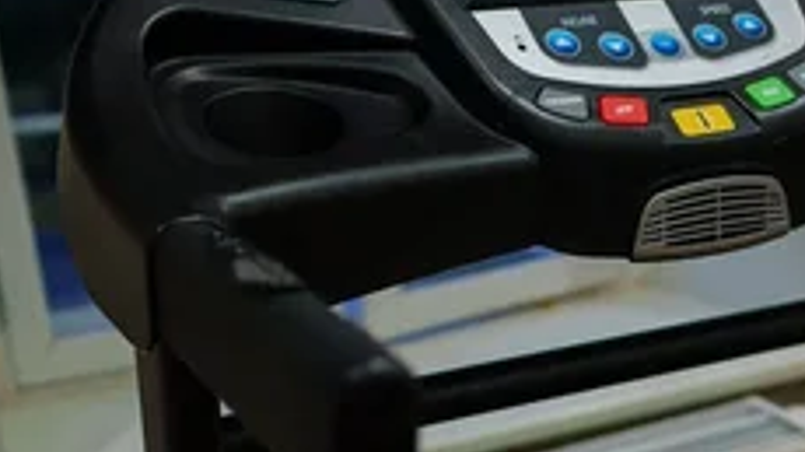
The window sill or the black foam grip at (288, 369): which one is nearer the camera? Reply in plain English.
Looking at the window sill and the black foam grip at (288, 369), what sits nearer the lens is the black foam grip.

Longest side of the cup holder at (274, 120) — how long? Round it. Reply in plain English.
Measured end to end, the cup holder at (274, 120) is approximately 0.1 m.

